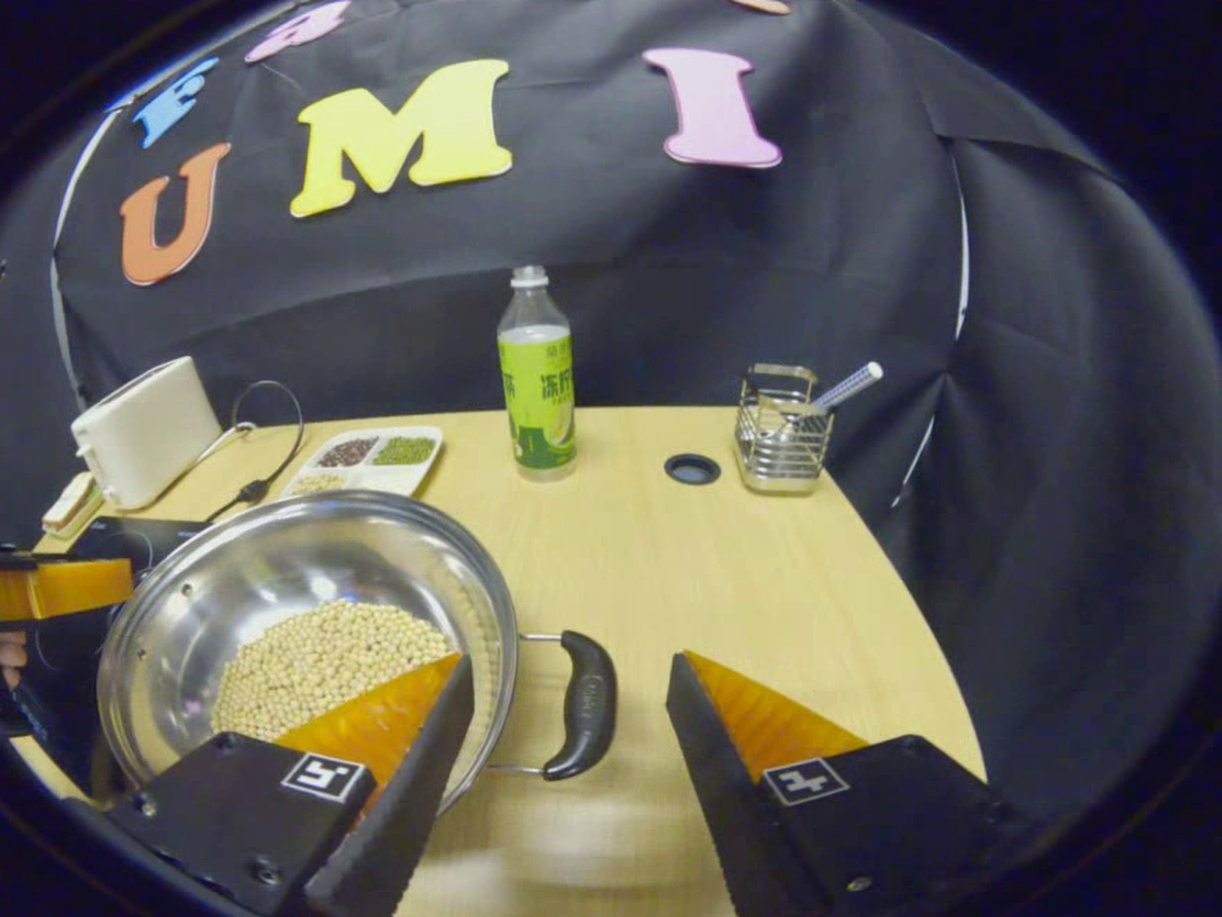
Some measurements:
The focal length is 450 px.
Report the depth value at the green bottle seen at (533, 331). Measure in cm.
I'd estimate 33.9 centimetres.
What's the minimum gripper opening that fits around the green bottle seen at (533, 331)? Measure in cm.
Probably around 5.7 centimetres.
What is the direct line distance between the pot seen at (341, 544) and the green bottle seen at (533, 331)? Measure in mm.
I'd say 235 millimetres.
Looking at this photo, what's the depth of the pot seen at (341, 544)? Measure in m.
About 0.277 metres.
